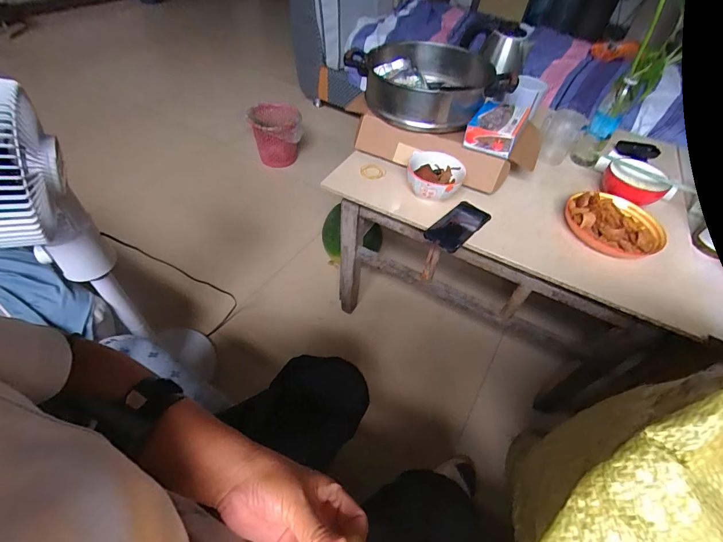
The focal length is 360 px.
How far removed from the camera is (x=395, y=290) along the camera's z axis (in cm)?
127.2

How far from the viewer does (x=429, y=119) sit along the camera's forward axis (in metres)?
0.834

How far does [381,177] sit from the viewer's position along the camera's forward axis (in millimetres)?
891

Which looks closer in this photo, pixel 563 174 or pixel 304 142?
pixel 563 174

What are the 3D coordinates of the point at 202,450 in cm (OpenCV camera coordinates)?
(-13.7, 15.5, 30.7)

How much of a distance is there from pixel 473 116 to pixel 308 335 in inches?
31.96

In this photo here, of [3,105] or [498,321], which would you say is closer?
[3,105]

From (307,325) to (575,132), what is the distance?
989mm

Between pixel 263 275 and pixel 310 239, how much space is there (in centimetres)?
24.2

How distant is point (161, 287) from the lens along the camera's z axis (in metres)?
1.185

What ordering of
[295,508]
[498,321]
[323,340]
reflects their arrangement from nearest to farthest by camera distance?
[295,508] < [498,321] < [323,340]

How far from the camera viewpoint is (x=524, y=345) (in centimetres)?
122.4

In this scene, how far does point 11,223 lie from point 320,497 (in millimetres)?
520

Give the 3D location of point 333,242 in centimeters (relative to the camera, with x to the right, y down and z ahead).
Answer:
(-9.9, -9.9, 124.3)

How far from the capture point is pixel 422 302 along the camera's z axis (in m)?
1.233

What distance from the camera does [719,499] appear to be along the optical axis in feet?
0.520

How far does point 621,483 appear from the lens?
15.8cm

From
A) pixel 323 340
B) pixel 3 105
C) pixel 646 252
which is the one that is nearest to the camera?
pixel 3 105

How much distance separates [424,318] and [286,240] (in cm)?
71.2

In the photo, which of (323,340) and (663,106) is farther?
(663,106)

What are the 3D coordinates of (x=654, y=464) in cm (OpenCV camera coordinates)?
(12.8, 8.4, 15.5)

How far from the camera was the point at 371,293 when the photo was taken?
1.271m

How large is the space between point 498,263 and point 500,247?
36 mm
